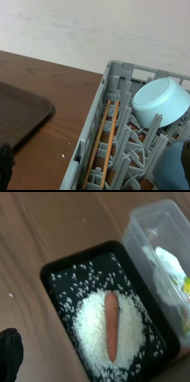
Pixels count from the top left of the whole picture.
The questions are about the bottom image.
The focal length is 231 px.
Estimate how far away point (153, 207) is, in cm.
52.1
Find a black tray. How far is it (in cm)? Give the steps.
Pixel: (59, 272)
Opposite edges: (69, 337), (152, 296)
Apparent size = √((152 − 69)² + (337 − 296)²) = 93 px
Physical size ≈ 19.0 cm
Depth = focal length × physical size ÷ apparent size = 231 × 19.0 ÷ 93 = 47.2 cm
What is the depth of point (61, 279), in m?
0.466
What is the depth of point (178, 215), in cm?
54.1
